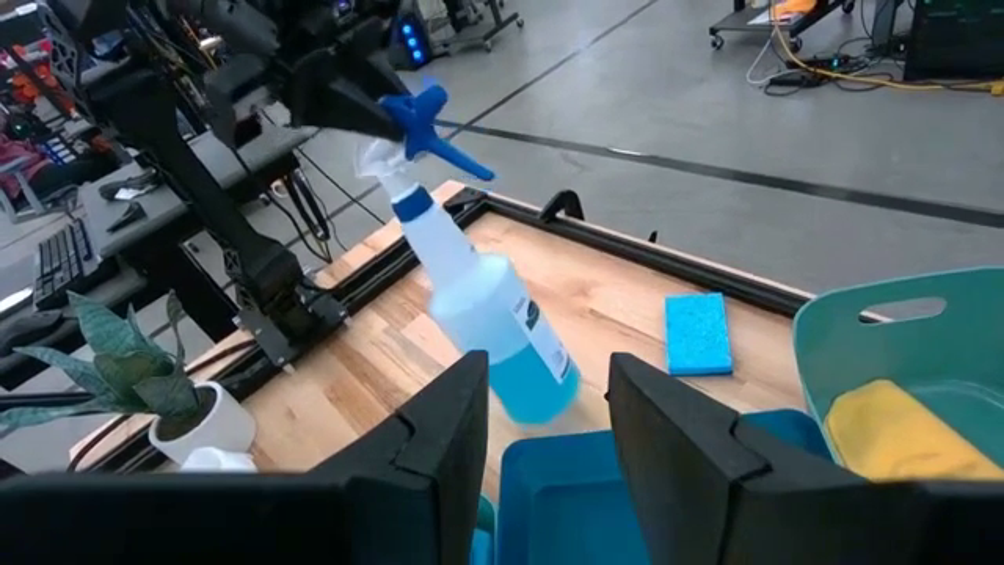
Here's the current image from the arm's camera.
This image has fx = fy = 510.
Looking at the picture, what's the actual width of the blue sponge located at x=698, y=353 (cm)? A rough figure will do.
Answer:
~6 centimetres.
Estimate depth: the spray bottle located at x=487, y=313. [cm] A rough figure will do.
Answer:
~42 centimetres.
the cloth located at x=894, y=441 or the blue sponge located at x=698, y=353 nearer to camera
Answer:
The cloth.
